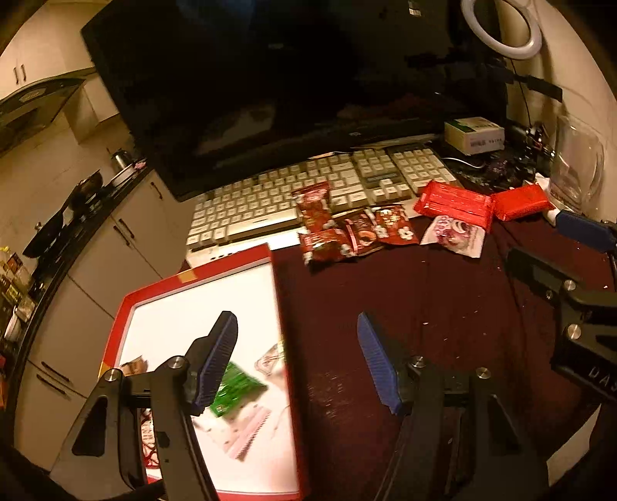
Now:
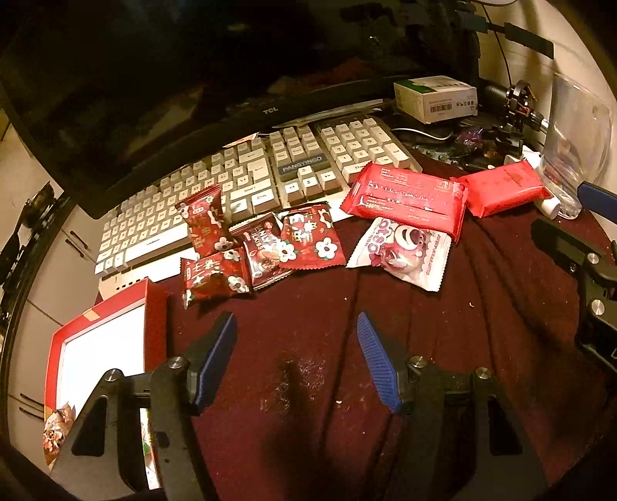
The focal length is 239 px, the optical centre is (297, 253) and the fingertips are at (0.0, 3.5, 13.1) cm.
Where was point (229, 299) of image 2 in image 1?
[335, 263]
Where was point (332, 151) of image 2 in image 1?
[403, 170]
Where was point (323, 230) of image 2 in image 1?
[403, 221]
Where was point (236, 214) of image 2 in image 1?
[338, 206]
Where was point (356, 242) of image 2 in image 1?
[425, 230]
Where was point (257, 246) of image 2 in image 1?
[357, 228]
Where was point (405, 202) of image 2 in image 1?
[455, 207]
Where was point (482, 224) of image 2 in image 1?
[505, 225]
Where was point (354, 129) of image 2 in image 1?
[417, 155]
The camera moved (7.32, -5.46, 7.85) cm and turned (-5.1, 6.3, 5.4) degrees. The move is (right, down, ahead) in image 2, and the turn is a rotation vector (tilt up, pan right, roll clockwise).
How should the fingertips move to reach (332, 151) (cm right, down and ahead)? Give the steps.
Match in image 1: (403, 170)
Lens distortion: too large to triangulate
Depth by eye ≈ 24.6 cm
Right of the camera ≈ 3.9 cm
Down from the camera ≈ -11.3 cm
Offset = (right, down, depth) - fingertips = (3.9, -11.3, 24.6) - (0.0, 3.5, 13.1) = (3.9, -14.8, 11.5) cm
Would the fingertips close on that exact spot? no
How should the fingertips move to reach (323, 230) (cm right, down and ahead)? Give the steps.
Match in image 1: (403, 221)
Lens distortion: too large to triangulate
Depth by eye ≈ 20.1 cm
Right of the camera = (x - centre x) × depth / focal length = (323 - 297) × 20.1 / 239 = 2.2 cm
Down from the camera = (y - centre y) × depth / focal length = (230 - 253) × 20.1 / 239 = -1.9 cm
Offset = (right, down, depth) - fingertips = (2.2, -1.9, 20.1) - (0.0, 3.5, 13.1) = (2.2, -5.4, 7.0) cm
Would the fingertips close on that exact spot? no
